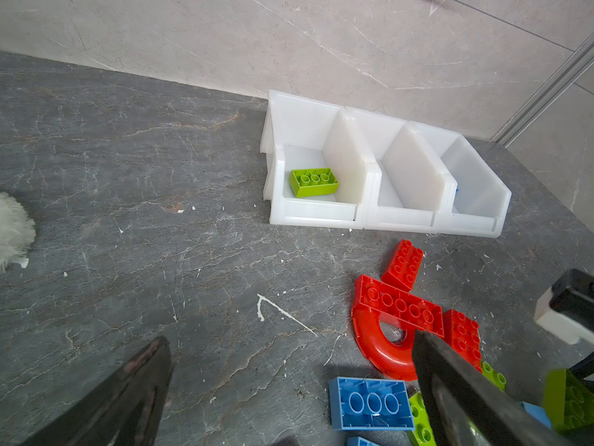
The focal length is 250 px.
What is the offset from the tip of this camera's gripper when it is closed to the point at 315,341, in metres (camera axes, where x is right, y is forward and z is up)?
(0.019, 0.149, -0.060)

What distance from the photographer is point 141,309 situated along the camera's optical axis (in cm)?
21.8

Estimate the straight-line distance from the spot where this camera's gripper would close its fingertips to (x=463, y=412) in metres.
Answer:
0.06

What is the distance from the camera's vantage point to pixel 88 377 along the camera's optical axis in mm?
184

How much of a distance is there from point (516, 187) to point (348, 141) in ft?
1.65

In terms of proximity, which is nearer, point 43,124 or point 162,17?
point 43,124

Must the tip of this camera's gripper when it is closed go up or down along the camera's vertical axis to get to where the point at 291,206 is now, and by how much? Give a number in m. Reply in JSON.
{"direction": "up", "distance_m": 0.065}

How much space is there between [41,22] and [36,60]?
5.5 centimetres

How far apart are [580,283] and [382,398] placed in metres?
0.18

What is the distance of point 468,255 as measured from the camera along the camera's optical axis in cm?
38.5

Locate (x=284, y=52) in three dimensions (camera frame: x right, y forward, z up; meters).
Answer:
(-0.023, 0.455, 0.300)

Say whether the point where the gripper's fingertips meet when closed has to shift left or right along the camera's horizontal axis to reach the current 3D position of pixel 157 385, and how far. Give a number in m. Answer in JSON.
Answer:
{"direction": "left", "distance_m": 0.047}

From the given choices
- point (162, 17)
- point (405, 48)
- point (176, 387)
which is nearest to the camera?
point (176, 387)

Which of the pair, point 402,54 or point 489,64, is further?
point 489,64

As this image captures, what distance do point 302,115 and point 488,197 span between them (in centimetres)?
31.9

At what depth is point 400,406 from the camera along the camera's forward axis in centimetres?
21.8

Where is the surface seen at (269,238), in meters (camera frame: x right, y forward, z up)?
(-0.032, 0.296, -0.016)

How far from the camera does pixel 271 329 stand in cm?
23.9

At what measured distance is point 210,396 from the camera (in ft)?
0.65

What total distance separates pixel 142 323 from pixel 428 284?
324 millimetres

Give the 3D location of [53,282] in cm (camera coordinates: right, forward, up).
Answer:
(-20.5, 21.0, -4.7)

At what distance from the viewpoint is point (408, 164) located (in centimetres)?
39.5

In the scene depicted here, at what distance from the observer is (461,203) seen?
0.44 m

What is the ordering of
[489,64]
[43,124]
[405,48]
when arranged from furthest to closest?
[489,64]
[405,48]
[43,124]

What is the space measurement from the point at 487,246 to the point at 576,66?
568 mm

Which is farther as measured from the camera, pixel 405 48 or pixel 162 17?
pixel 405 48

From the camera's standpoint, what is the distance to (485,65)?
1.851 ft
